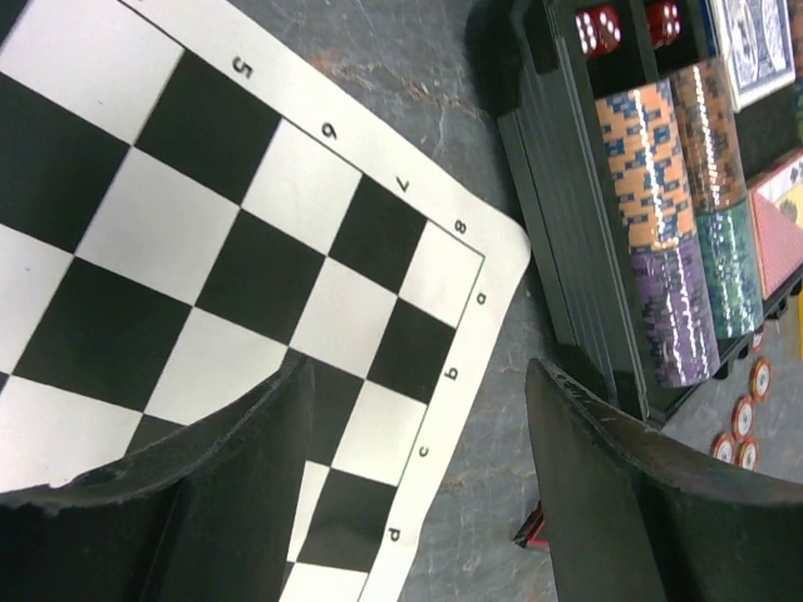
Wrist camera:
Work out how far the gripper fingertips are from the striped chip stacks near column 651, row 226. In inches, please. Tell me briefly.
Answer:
5.4 inches in a straight line.
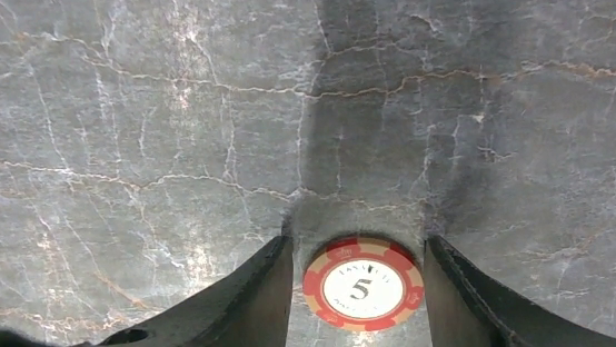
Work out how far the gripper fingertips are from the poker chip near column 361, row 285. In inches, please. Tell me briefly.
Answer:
0.6 inches in a straight line.
